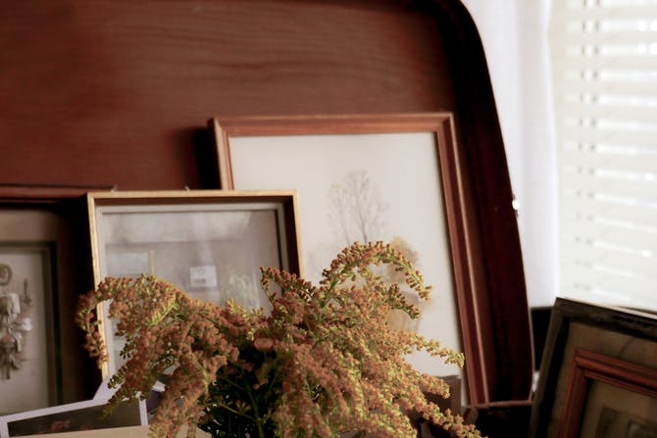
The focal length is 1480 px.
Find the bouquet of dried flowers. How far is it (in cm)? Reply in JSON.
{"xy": [278, 369], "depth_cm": 85.3}
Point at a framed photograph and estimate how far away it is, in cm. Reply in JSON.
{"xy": [655, 393], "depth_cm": 106.8}
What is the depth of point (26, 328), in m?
1.112
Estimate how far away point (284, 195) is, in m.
1.212
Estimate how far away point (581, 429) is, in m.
1.132
